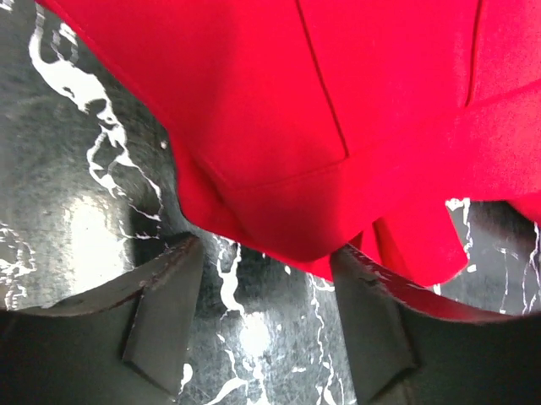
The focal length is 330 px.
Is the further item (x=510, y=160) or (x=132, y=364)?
(x=510, y=160)

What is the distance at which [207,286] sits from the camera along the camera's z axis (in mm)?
157

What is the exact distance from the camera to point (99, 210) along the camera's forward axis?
5.63 inches

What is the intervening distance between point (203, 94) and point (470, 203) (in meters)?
0.18

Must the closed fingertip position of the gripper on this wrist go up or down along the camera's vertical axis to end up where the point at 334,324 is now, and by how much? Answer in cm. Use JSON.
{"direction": "down", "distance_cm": 4.5}

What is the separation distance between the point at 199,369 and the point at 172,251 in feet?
0.24

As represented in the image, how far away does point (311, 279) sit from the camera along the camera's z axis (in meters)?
0.17

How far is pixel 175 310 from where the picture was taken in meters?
0.11

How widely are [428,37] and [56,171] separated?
0.472ft

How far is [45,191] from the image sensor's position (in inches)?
5.38

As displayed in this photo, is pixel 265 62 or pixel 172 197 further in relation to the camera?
pixel 172 197

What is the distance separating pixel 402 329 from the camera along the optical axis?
0.07 metres

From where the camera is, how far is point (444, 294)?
197 millimetres

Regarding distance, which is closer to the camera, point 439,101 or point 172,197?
point 439,101

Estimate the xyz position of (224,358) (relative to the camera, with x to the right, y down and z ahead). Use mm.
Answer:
(-23, 75, 161)

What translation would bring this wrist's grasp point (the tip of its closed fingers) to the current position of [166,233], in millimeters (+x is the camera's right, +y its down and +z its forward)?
(-47, -7, 2)

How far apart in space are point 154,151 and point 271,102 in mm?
82

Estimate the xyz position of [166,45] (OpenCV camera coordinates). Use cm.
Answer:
(-2.4, -3.7, 7.5)

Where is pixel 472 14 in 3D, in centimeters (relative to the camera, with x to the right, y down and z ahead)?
(4.8, -4.6, 7.8)

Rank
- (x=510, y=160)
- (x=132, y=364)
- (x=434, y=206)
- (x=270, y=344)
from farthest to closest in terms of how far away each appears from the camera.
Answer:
(x=270, y=344), (x=434, y=206), (x=510, y=160), (x=132, y=364)

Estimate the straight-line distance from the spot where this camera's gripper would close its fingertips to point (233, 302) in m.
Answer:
0.04

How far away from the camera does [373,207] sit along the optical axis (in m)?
0.11

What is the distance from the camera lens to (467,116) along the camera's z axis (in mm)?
93

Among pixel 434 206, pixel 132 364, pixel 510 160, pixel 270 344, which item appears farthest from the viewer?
pixel 270 344

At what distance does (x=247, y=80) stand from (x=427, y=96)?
0.05 m

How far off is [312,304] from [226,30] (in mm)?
138

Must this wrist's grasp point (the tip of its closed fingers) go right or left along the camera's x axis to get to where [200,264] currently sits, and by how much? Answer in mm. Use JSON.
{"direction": "left", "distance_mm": 29}
